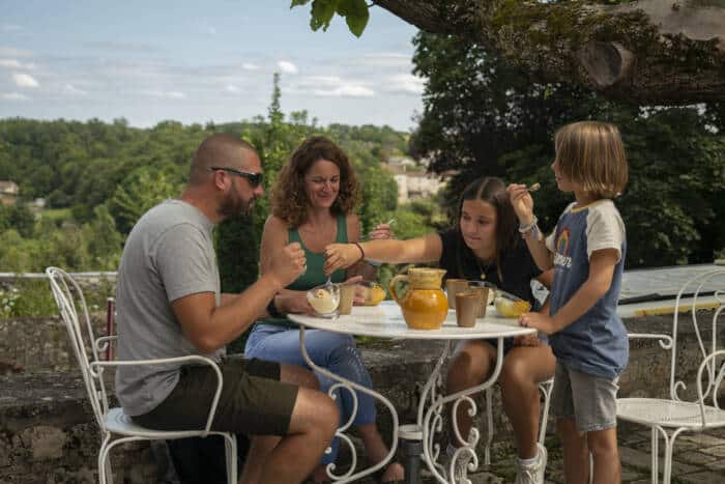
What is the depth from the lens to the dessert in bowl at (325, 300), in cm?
300.6
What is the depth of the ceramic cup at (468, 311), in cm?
290.6
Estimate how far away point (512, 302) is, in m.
3.141
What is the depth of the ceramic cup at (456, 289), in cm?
315.6
